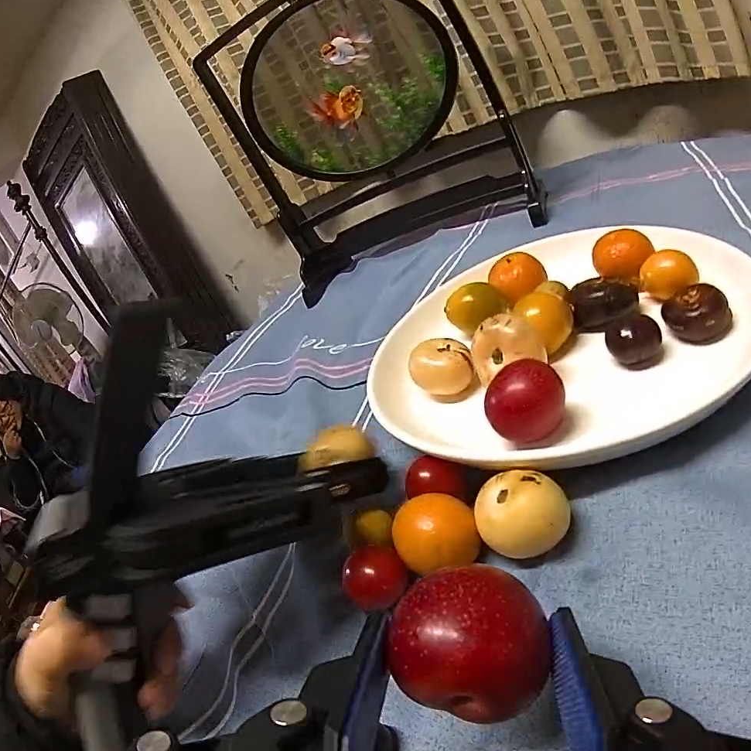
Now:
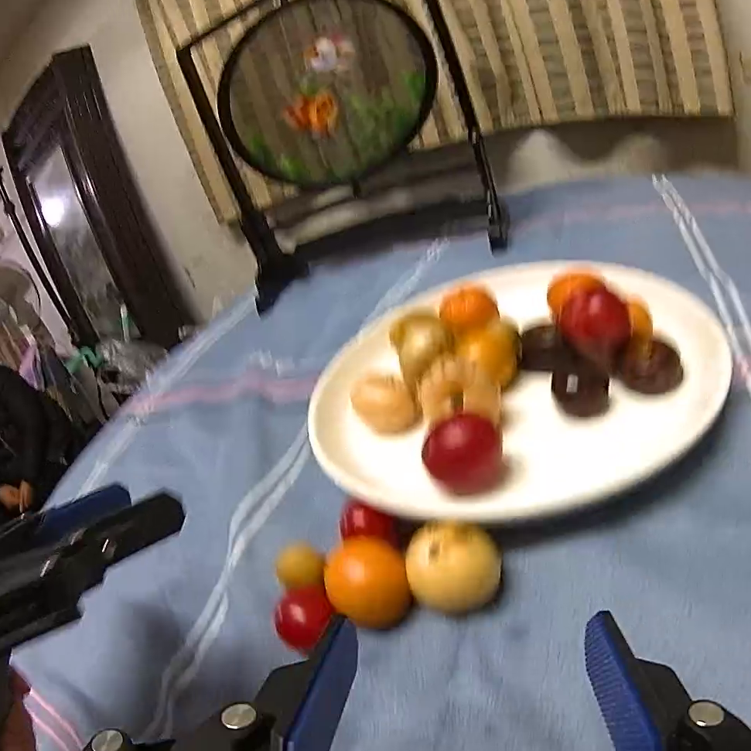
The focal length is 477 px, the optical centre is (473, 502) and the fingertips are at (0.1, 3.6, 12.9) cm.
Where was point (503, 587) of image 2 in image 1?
[574, 529]
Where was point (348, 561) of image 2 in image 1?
[416, 517]
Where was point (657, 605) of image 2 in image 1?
[729, 538]
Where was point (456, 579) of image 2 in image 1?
[526, 525]
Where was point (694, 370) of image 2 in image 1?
[742, 313]
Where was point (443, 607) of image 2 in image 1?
[514, 553]
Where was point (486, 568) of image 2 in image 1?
[556, 511]
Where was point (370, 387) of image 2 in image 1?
[426, 353]
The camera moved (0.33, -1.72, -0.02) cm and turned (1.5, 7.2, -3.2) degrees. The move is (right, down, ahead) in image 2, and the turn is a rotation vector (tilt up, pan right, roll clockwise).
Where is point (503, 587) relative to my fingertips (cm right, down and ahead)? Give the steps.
Same point in image 1: (574, 529)
Lens distortion: small
With the camera's turn undone = (574, 529) rotated by (-1.5, -7.2, 3.2) degrees = (511, 545)
Parallax in y = 545 − 587 = -42 px
Pixels from centre = 545 − 502 = 43 px
Depth = (focal length × move down − pixels from centre × move ahead) / parallax = (477 × (-1.72) − 43 × (-0.02)) / (-42) = (-820.44 − (-0.86)) / (-42) = -819.58 / (-42) = 19.5 cm
Right of the camera = (x − centre x) × depth / focal length = (503 − 473) × 19.5 / 477 = 1.2 cm
Down from the camera = (y − centre y) × depth / focal length = (587 − 502) × 19.5 / 477 = 3.5 cm
Offset = (right, down, depth) − fingertips = (1.2, 3.5, 19.5) − (0.1, 3.6, 12.9) = (1.1, -0.1, 6.6) cm
Between the fingers? no
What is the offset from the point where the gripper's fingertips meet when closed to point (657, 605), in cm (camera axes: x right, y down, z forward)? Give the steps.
Same point in image 1: (729, 538)
Lens distortion: significant, but it mostly cancels in the depth
With the camera's turn undone = (729, 538) rotated by (-1.5, -7.2, 3.2) degrees = (654, 560)
Parallax in y = 560 − 605 = -45 px
Pixels from centre = 560 − 502 = 58 px
Depth = (focal length × move down − pixels from centre × move ahead) / parallax = (477 × (-1.72) − 58 × (-0.02)) / (-45) = (-820.44 − (-1.16)) / (-45) = -819.28 / (-45) = 18.2 cm
Right of the camera ≈ 7.5 cm
Down from the camera ≈ 4.2 cm
Offset = (right, down, depth) − fingertips = (7.5, 4.2, 18.2) − (0.1, 3.6, 12.9) = (7.4, 0.6, 5.3) cm
Between the fingers? no
